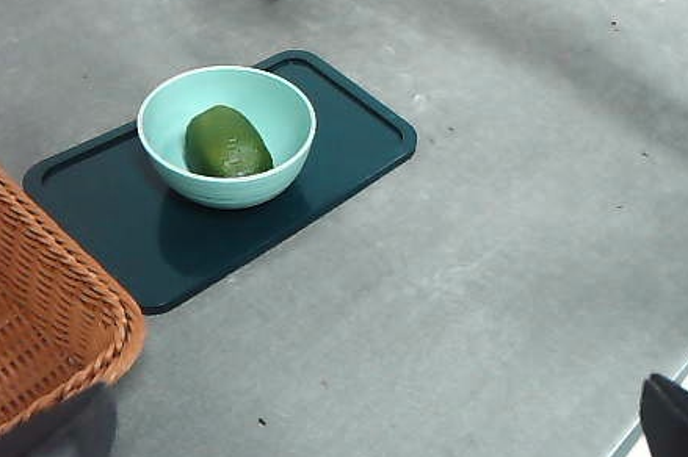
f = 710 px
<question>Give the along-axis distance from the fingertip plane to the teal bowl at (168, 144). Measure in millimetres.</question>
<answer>~401 mm</answer>
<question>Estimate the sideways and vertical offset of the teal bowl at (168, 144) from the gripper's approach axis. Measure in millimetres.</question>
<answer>156 mm left, 54 mm down</answer>
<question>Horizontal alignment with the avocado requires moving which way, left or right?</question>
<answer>left</answer>
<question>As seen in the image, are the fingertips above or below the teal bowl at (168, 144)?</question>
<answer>below</answer>
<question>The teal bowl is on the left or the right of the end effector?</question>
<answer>left</answer>
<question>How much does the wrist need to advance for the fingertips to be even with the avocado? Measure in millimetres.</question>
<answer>~384 mm</answer>
